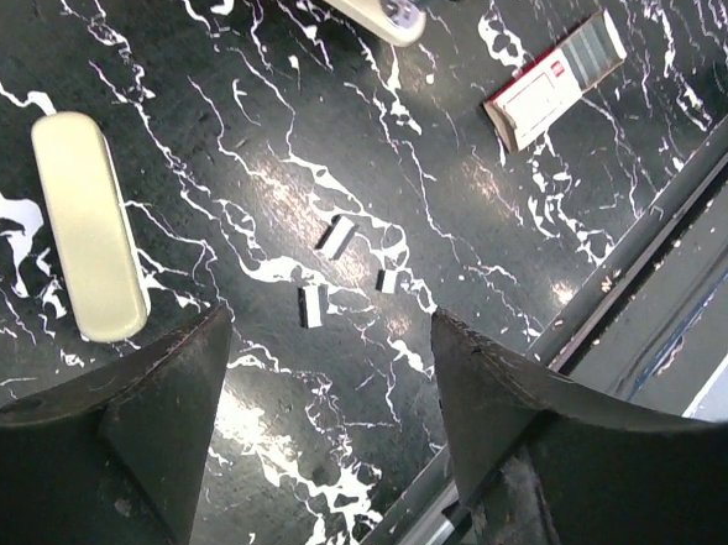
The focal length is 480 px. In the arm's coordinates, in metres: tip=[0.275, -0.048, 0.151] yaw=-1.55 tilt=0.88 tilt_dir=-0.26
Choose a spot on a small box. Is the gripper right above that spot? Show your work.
Small box: pixel (555, 79)
Where the gripper would land: (253, 284)
Gap right in the picture ≈ 0.204 m
Gap up in the picture ≈ 0.140 m
Picture right, in the arm's axes = (cos(yaw), sin(yaw)) = (cos(-1.55), sin(-1.55)) = (0.021, -1.000)
Picture up, in the arm's axes = (-sin(yaw), cos(yaw)) = (1.000, 0.021)
Move = gap right × picture right + gap up × picture up = 0.204 × (0.021, -1.000) + 0.140 × (1.000, 0.021) = (0.144, -0.201) m
Target = tip + move = (0.275, -0.048) + (0.144, -0.201) = (0.419, -0.249) m
Distance to move = √(0.144² + (-0.201)²) = 0.247 m
Lined up (within 0.02 m)? 0.247 ≥ 0.02, so no
